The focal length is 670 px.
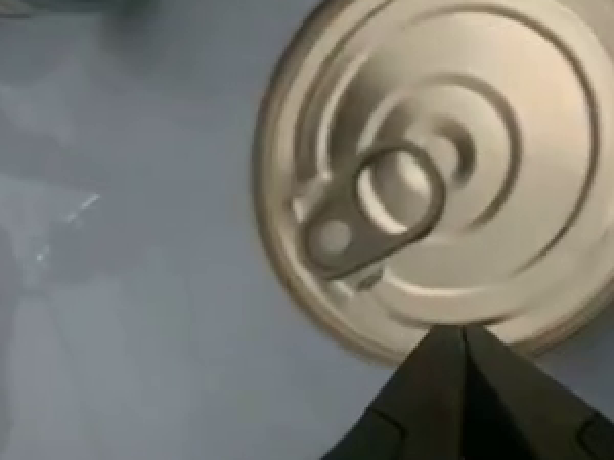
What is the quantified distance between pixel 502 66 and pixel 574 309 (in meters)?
0.047

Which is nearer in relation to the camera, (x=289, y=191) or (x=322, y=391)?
(x=289, y=191)

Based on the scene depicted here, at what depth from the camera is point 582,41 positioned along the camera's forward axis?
112mm

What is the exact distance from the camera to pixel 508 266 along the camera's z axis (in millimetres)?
115

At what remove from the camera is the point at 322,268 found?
131 mm

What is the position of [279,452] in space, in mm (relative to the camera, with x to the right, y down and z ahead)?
(-7, 62, 184)

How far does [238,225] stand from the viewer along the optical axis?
0.203m

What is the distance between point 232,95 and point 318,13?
2.98 inches

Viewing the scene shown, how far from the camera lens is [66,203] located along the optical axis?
243mm

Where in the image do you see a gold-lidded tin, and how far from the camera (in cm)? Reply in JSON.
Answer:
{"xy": [467, 142], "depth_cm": 12.3}

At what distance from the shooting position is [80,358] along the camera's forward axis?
229 millimetres

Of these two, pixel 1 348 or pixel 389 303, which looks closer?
pixel 389 303

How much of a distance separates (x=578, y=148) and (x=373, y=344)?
2.05 inches

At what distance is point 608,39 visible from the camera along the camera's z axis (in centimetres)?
11.0

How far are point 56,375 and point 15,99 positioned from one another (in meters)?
0.106

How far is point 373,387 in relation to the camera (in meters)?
0.172

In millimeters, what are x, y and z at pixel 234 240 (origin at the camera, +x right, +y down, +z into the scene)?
(-21, 3, 203)

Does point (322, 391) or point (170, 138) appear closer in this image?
point (322, 391)
